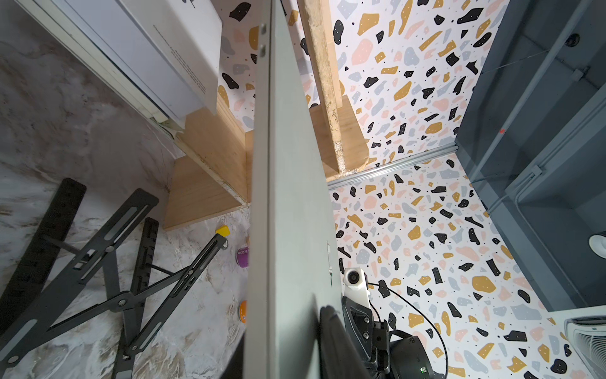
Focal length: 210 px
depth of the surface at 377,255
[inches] 33.5 inches
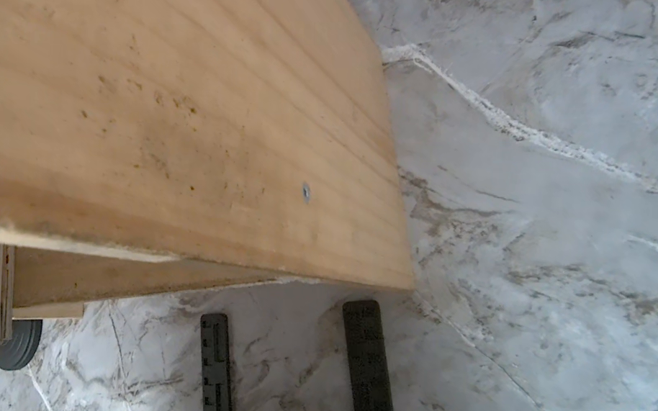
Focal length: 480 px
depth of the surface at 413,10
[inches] 17.9 inches
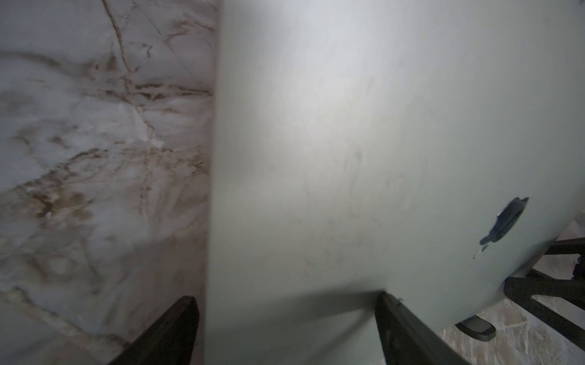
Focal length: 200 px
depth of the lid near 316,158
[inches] 2.1 inches
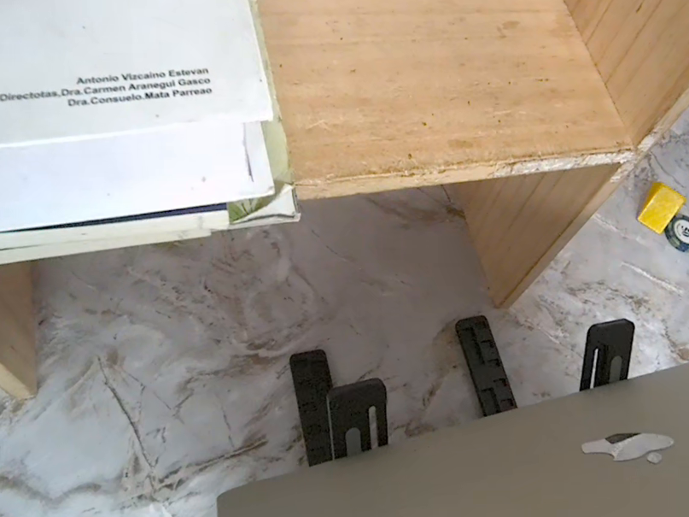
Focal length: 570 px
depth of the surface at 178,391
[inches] 17.2 inches
